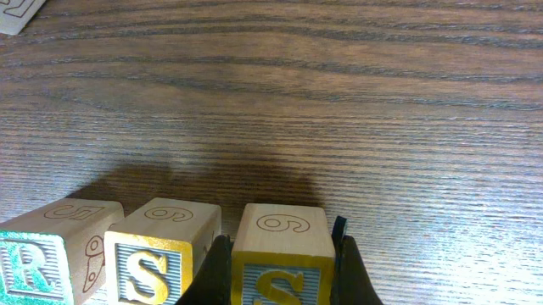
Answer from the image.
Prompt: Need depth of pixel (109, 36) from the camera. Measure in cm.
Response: 10.7 cm

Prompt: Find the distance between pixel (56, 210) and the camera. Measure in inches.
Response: 4.3 in

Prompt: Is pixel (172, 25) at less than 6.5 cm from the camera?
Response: No

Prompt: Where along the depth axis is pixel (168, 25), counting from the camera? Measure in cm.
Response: 10.4 cm

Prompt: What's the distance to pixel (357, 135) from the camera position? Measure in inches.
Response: 4.0 in

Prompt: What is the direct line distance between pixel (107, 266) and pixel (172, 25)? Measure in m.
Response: 0.088 m

